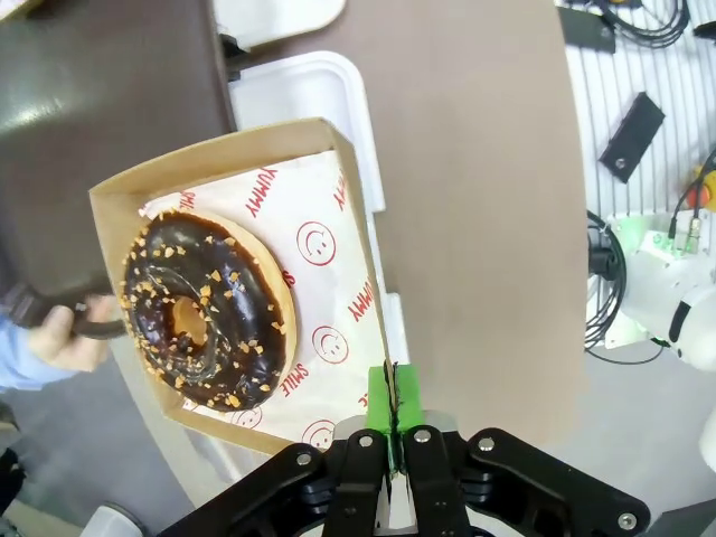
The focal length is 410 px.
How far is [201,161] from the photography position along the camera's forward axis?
0.15 meters

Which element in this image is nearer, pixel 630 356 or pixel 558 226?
pixel 558 226

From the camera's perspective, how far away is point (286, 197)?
0.15 m

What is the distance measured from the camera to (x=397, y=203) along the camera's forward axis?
1.491 feet

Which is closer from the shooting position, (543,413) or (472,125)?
(472,125)

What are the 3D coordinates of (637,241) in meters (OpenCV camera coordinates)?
(0.461, -0.055, 0.557)

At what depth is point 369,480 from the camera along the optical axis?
0.09 meters

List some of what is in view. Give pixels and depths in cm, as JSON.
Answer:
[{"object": "cardboard tray", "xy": [241, 168], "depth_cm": 15.2}]

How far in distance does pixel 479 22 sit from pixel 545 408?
1.711ft

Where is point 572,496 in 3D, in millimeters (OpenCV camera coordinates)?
(49, 50, 73)

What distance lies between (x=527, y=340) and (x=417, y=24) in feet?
1.35

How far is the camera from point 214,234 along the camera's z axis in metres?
0.14

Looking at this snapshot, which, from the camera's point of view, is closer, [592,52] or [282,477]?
[282,477]

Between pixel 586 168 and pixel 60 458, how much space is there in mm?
3176

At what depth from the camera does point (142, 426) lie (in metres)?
1.81

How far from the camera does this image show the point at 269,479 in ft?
0.30

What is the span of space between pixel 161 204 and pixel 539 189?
40.6cm

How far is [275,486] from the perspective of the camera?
8.8cm
